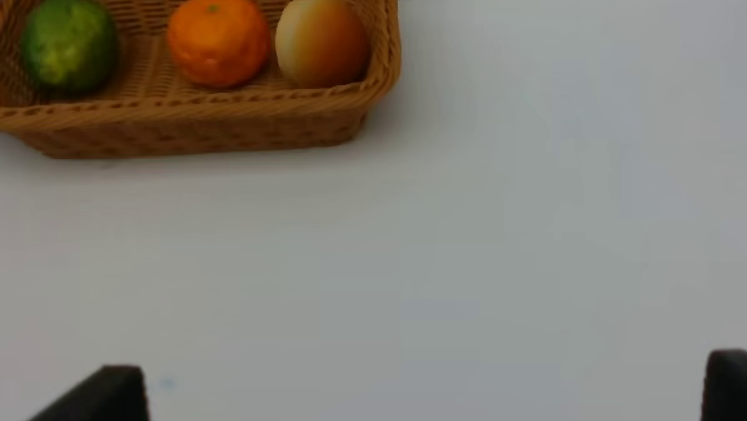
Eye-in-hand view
the light basket at (189, 124) left or right of hand: Left
the light basket at (189, 124) forward distance from tips along the gripper's axis: 38.6 cm
